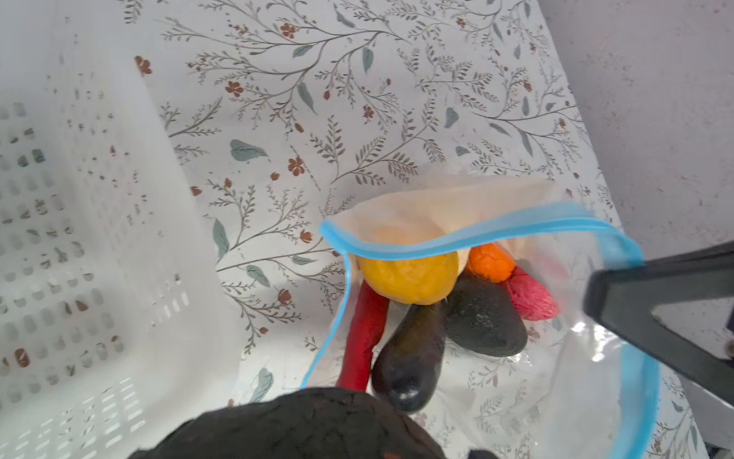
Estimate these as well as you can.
The spot at (282, 446) appears at a camera distance of 7.6 cm.
The range from the camera to the spot at (373, 263) is 27.2 cm.
Between the spot at (509, 122) and the spot at (395, 149), the one closer to the camera is the spot at (395, 149).
Seen from the camera, the spot at (102, 44) lies at a depth of 16.8 cm.
The Euclidean distance from the spot at (293, 186) to the spot at (373, 263) measures 10.5 cm.
The spot at (651, 296) lies at roughly 13.6 cm from the camera.
The distance between the lens and the spot at (293, 186) is 32.5 cm.
